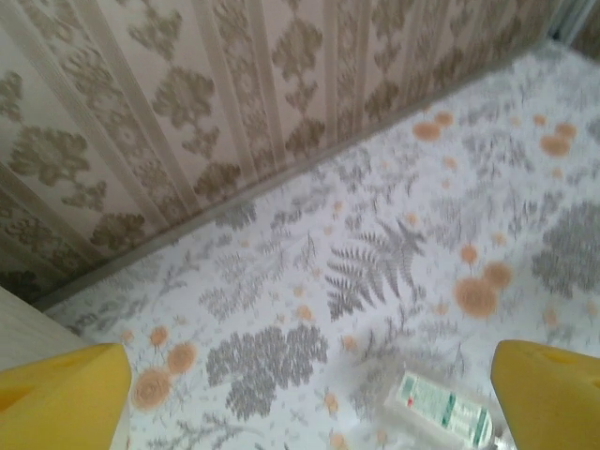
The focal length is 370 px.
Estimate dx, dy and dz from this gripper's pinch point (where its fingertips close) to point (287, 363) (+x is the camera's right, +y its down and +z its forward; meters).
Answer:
(-0.019, 0.111, 0.291)

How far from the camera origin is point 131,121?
1.219 ft

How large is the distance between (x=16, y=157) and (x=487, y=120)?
0.603 meters

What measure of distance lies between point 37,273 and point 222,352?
0.830 feet

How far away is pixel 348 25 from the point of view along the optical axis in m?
0.434

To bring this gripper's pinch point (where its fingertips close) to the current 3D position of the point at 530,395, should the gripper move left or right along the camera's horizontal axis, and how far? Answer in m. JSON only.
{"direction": "right", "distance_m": 0.048}

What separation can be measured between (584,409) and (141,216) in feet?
1.577

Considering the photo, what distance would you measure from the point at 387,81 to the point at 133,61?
36.0cm

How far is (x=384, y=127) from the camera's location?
57.0 cm

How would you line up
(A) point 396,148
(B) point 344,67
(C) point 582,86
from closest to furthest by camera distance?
(B) point 344,67 → (A) point 396,148 → (C) point 582,86

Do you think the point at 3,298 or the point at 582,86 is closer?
the point at 3,298

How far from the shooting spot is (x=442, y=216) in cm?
47.2

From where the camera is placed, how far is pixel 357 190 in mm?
502

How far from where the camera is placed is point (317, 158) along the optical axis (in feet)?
1.779

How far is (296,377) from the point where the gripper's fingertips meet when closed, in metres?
0.309

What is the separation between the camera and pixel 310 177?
0.520 metres

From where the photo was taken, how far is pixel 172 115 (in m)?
0.393

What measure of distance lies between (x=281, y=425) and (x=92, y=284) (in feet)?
0.980

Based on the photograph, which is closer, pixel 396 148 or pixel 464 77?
pixel 396 148

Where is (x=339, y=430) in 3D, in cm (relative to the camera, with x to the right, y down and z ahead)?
(3.5, 19.7, 34.8)

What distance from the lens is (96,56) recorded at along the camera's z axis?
0.312 metres

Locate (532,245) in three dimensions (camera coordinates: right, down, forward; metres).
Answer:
(0.279, 0.024, 0.441)

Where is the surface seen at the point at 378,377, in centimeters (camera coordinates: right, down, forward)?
(7.7, 15.5, 37.2)

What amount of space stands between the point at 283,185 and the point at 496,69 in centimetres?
43.2

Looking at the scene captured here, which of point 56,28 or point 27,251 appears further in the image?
point 27,251

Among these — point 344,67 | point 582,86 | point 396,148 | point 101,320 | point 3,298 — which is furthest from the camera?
point 582,86

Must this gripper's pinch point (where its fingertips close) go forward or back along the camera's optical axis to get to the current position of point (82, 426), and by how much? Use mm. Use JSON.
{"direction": "back", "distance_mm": 17}
